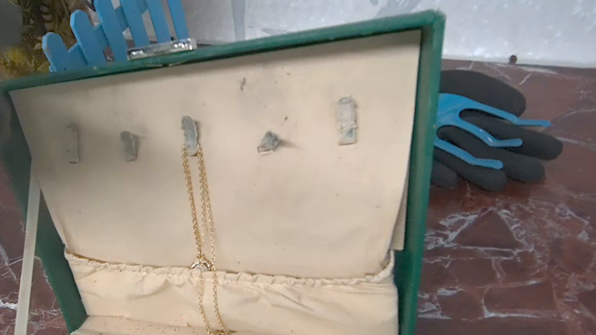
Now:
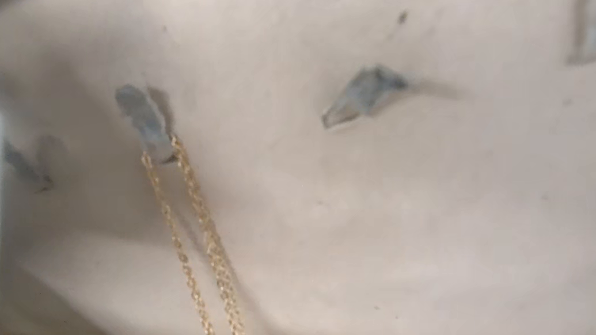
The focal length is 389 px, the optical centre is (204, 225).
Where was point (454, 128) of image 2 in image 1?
[303, 160]
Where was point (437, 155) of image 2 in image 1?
[298, 169]
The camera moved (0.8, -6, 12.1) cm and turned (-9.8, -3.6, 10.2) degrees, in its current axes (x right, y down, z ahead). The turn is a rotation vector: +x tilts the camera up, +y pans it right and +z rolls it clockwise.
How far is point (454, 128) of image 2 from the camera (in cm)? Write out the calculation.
Same point in image 1: (303, 160)
Lens distortion: small
Without the rotation = (303, 160) rotated by (9.8, 3.6, -10.2) degrees = (315, 67)
Disparity in x = 315 - 454 = -139 px
Pixels from centre = 315 - 204 = 111 px
Depth = (focal length * move right - pixels from centre * move ahead) / disparity = (389 * 0.8 - 111 * 12.1) / (-139) = (311.2 - 1343.1) / (-139) = -1031.9 / (-139) = 7.4 cm
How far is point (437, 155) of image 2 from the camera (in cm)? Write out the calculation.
Same point in image 1: (298, 169)
Lens distortion: small
Without the rotation = (298, 169) rotated by (9.8, 3.6, -10.2) degrees = (311, 78)
Disparity in x = 311 - 437 = -126 px
Pixels from centre = 311 - 204 = 107 px
Depth = (focal length * move right - pixels from centre * move ahead) / disparity = (389 * 0.8 - 107 * 12.1) / (-126) = (311.2 - 1294.7) / (-126) = -983.5 / (-126) = 7.8 cm
